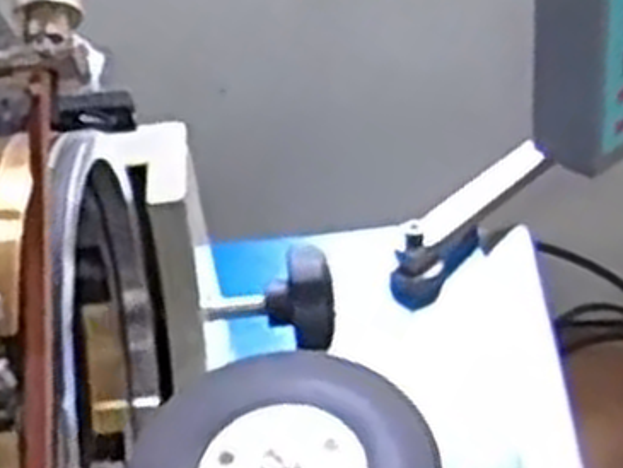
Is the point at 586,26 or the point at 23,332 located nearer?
the point at 23,332

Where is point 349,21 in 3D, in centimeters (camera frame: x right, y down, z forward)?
(2.7, -15.5, 99.0)

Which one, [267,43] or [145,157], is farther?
[267,43]

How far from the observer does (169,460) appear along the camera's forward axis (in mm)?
593

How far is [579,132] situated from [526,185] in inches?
3.24

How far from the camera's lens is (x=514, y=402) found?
34.30 inches

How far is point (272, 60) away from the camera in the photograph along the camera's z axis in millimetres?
1007

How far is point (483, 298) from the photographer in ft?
3.08

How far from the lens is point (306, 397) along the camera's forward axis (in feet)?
1.99

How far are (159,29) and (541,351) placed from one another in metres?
0.36

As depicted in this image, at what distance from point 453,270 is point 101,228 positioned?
305mm

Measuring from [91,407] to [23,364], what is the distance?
20.6 cm

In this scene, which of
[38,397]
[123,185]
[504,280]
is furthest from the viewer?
[504,280]

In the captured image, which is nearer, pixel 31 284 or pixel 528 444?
pixel 31 284

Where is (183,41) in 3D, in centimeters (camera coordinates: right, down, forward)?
(-9.4, -14.1, 100.9)

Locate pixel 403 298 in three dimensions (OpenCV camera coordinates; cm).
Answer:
(6.3, 4.3, 92.5)

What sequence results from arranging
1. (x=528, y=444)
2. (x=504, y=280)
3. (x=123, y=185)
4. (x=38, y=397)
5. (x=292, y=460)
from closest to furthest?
1. (x=38, y=397)
2. (x=292, y=460)
3. (x=123, y=185)
4. (x=528, y=444)
5. (x=504, y=280)

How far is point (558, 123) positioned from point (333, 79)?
0.18 meters

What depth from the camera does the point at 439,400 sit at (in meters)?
0.86

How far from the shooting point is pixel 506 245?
0.96 m

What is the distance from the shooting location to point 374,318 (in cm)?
91.2

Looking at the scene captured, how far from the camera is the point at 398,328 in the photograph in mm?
909
